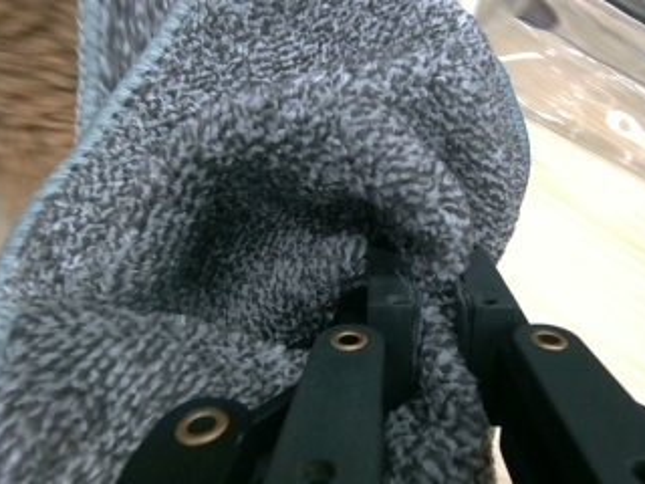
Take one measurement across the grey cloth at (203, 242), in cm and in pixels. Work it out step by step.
True span ≈ 11.6 cm
Endpoints: (7, 242), (504, 242)
Span in pixels = 504 − 7 = 497 px
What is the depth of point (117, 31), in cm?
10.8
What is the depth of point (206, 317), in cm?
11.2
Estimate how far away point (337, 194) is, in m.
0.09
